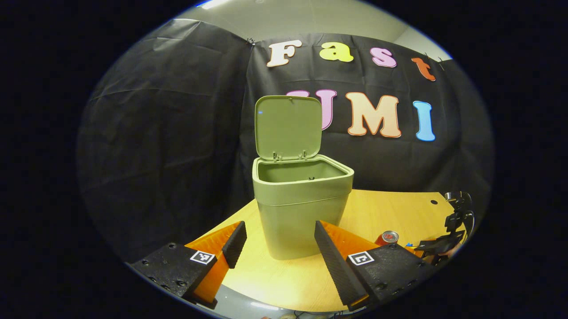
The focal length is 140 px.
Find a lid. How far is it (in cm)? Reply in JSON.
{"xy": [286, 114], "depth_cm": 33.7}
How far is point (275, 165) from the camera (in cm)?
37.8
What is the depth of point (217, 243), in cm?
8.3
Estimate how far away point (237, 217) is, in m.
0.477
